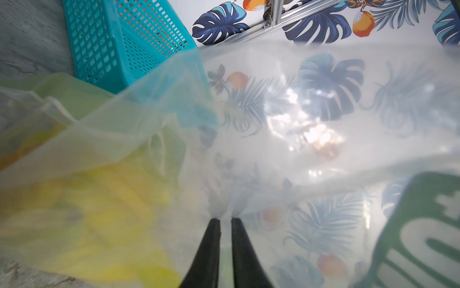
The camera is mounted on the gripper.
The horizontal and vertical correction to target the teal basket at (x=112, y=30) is 11.2 centimetres to the left and 10.3 centimetres up.
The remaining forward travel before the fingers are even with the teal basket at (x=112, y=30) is 12.3 centimetres.
